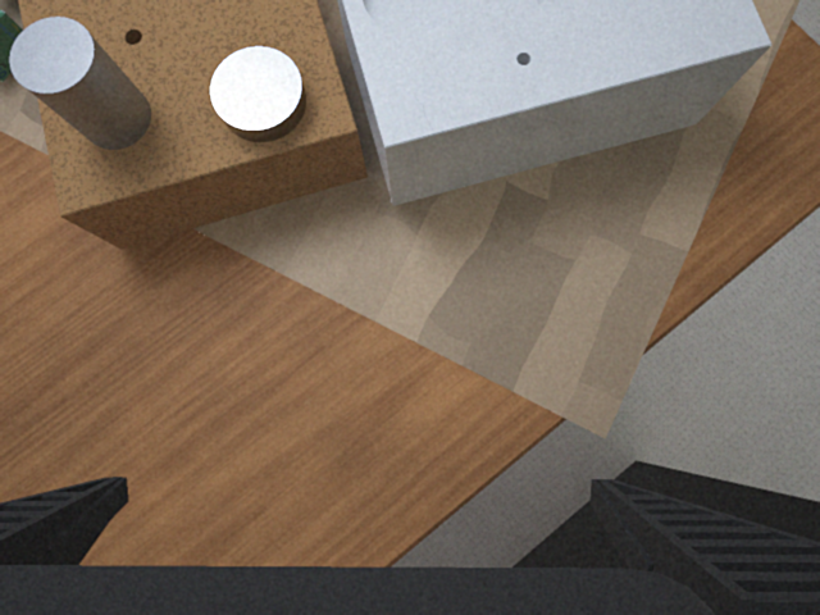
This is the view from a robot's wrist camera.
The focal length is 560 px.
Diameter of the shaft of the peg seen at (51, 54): 1.1 in
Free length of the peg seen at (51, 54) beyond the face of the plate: 1.5 in
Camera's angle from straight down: 11 deg
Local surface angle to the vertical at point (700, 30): 90 deg
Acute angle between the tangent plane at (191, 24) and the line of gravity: 90 deg
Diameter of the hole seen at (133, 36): 0.3 in
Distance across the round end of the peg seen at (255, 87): 1.3 in
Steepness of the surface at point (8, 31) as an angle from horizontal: 90 deg
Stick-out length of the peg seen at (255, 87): 0.4 in
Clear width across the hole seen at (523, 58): 0.2 in
